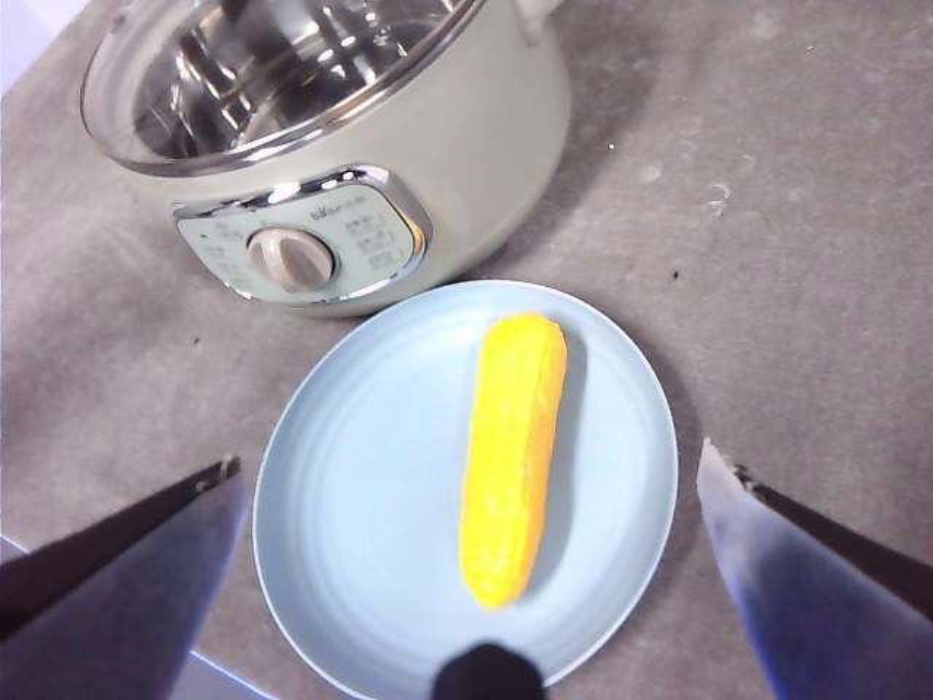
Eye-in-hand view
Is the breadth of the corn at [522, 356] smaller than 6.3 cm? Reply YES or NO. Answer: YES
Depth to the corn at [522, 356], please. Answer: 29.7 cm
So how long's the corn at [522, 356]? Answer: 12.9 cm
